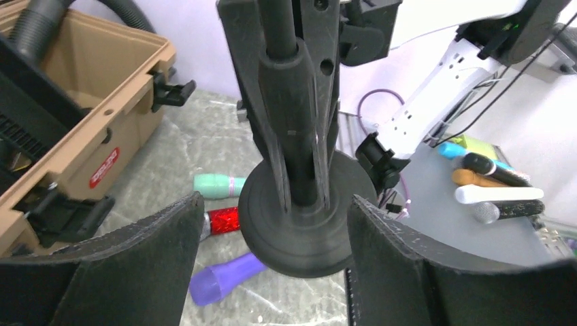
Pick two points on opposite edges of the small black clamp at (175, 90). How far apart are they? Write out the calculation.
Real size ≈ 6.5 cm
Opposite edges: (153, 92), (194, 90)
Size in pixels = √((194 - 153)² + (92 - 90)²) = 41 px
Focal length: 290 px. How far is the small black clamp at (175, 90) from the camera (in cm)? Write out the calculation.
Distance from the camera = focal length × real size / size in pixels = 290 × 6.5 / 41 = 46.0 cm
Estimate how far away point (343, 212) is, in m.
0.212
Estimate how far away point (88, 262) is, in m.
0.063
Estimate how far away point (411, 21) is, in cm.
29.2
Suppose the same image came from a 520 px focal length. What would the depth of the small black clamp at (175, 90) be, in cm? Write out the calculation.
Distance from the camera = focal length × real size / size in pixels = 520 × 6.5 / 41 = 82.4 cm
